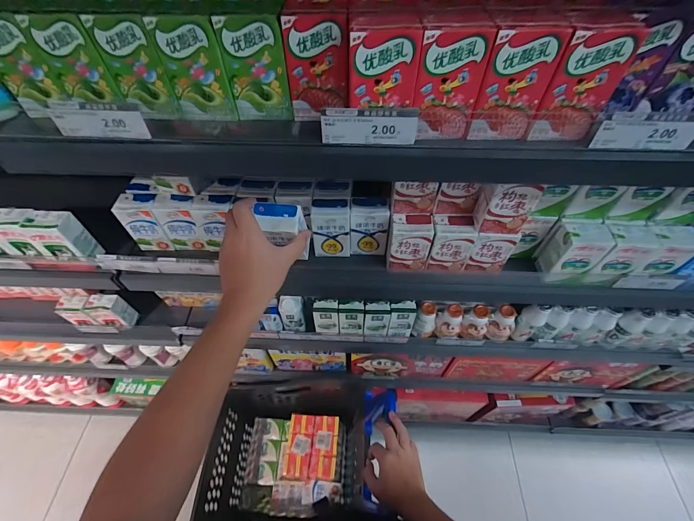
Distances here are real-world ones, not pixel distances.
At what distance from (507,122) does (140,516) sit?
20.52 inches

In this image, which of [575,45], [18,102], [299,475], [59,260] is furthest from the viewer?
[299,475]

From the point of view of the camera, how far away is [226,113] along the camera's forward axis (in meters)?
0.393

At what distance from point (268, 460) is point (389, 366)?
0.520 m

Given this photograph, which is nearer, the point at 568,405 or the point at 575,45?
the point at 575,45

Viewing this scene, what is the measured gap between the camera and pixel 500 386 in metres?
1.046

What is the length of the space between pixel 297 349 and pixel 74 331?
55.7 centimetres

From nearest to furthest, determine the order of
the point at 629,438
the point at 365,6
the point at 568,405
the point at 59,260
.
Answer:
the point at 365,6
the point at 59,260
the point at 568,405
the point at 629,438

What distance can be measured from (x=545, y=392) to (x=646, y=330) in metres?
0.443

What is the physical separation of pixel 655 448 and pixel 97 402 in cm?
211.7

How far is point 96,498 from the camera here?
304 mm

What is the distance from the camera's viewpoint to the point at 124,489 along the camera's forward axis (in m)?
0.308

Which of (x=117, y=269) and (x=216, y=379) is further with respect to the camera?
(x=117, y=269)

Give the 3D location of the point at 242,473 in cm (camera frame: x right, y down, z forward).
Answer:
(-33.8, 68.6, 107.5)

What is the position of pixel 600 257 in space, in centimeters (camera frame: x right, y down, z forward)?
(38.8, -0.4, 51.2)

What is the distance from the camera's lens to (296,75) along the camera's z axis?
1.184ft

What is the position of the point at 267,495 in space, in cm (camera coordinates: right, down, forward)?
(-24.4, 72.5, 102.9)

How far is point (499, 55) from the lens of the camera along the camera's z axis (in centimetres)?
30.6

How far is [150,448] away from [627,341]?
2.990 feet

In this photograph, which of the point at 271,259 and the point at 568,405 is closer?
the point at 271,259

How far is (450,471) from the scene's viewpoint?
1.366m

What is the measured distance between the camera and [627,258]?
0.511 m

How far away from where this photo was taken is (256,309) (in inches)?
15.70
